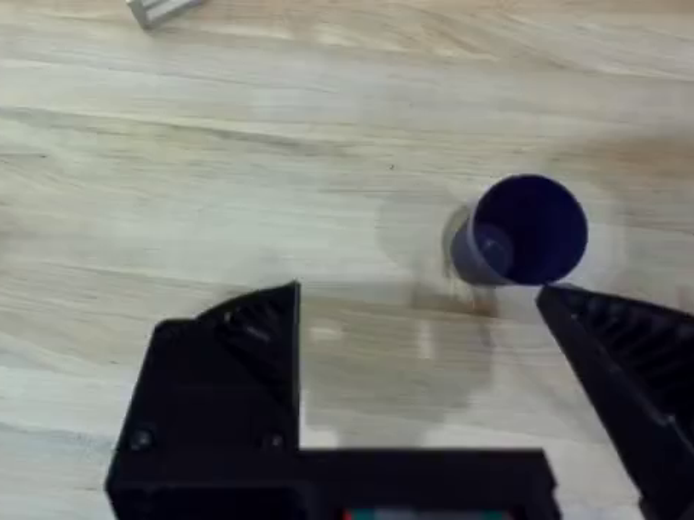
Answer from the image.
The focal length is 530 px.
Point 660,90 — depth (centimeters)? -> 49.4
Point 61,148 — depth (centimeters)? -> 45.6
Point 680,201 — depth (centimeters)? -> 47.7
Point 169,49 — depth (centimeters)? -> 47.8
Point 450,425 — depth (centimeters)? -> 43.6
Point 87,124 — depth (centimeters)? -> 46.1
